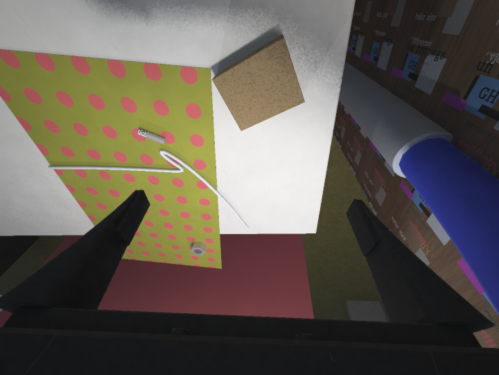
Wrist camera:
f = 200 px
the battery left/right of gripper:
left
gripper tip distance to the box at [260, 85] (inches):
8.2
distance from fingertips to the spot at [436, 269] (inches):
16.6
the spot at [112, 112] left or right of hand:
left
the spot at [113, 73] left or right of hand:
left
gripper approach offset of the battery (inches):
9.4
